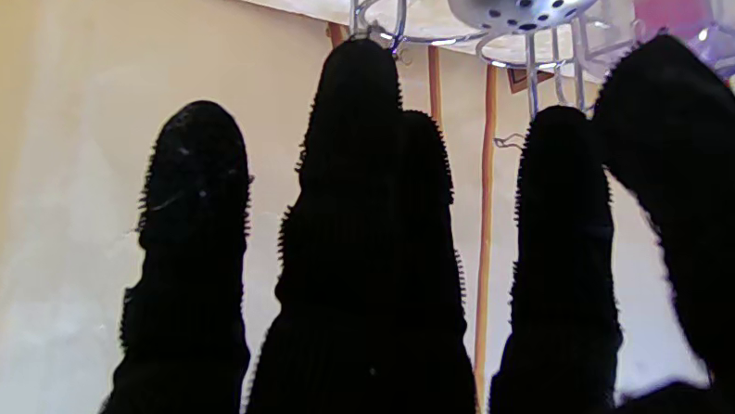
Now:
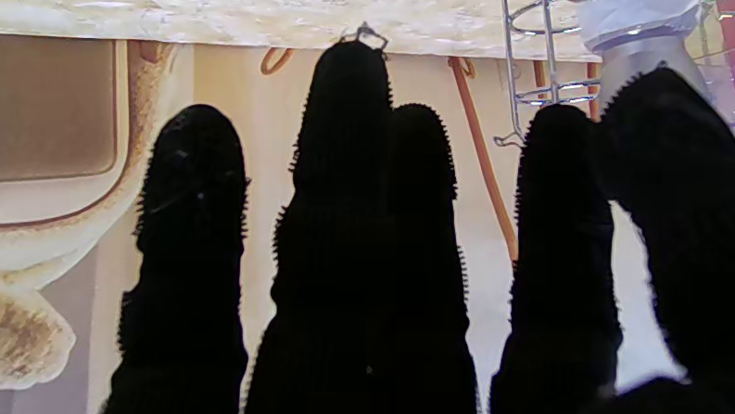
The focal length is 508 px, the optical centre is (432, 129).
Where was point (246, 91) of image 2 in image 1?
[37, 12]
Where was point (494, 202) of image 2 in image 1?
hidden
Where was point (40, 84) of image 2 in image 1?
out of view
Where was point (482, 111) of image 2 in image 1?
hidden
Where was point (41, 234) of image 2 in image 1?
out of view
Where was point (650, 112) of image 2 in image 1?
on the gripper
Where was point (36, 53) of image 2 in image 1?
out of view
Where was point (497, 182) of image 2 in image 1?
hidden
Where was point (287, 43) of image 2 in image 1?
out of view
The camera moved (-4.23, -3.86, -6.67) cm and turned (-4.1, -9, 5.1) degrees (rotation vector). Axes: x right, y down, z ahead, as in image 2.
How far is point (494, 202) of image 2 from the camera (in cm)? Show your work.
Same point in image 1: hidden, so can't triangulate
Depth ≈ 45.1 cm
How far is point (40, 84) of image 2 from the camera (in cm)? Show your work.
Same point in image 1: out of view, so can't triangulate
Depth ≈ 30.3 cm
